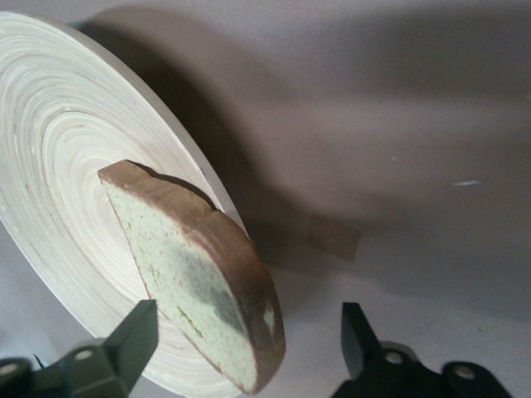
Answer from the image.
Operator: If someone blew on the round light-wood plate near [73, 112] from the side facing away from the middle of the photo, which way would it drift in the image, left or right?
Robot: Right.
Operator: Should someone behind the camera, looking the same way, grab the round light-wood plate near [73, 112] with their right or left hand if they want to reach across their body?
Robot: Right.
